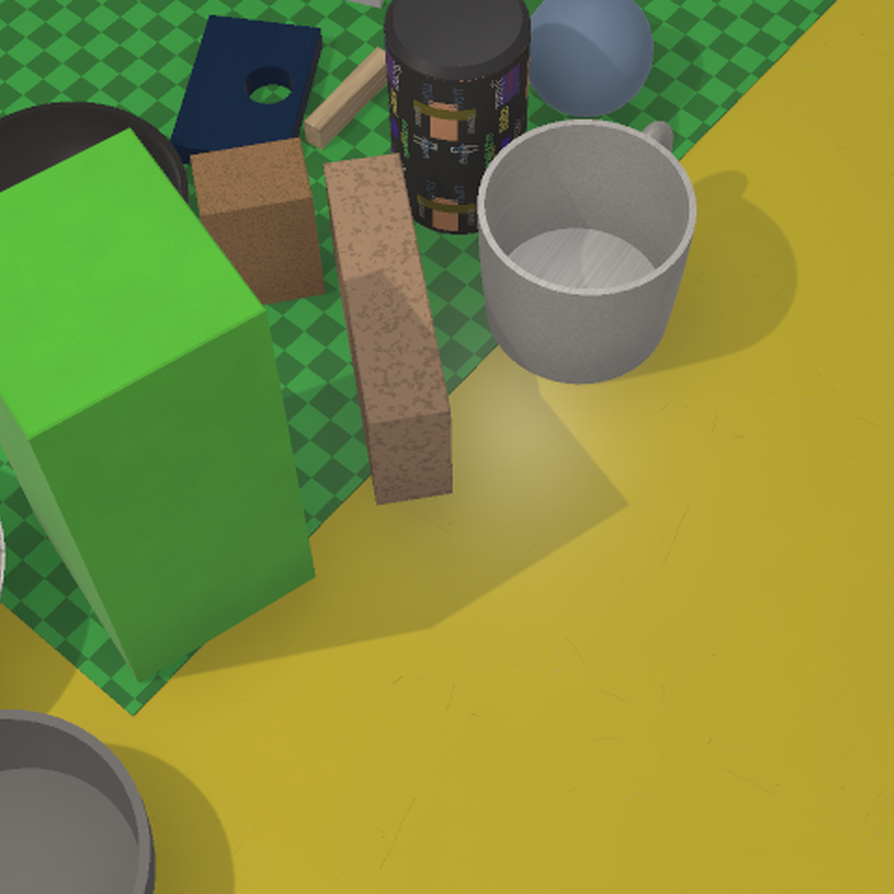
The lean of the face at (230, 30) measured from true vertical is 90°.
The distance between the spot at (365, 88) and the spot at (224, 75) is 2.9 inches.
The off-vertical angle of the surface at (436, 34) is 90°.
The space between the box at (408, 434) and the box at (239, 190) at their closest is 0.3 inches.
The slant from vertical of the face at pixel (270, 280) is 0°.
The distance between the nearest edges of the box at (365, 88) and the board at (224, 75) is 0.2 inches.
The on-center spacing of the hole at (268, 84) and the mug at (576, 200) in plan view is 8.0 inches.
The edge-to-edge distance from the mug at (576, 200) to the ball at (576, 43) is 1.6 inches.
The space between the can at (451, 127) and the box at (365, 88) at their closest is 1.5 inches.
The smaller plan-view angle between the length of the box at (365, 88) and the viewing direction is 38°.
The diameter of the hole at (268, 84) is 1.0 inches.
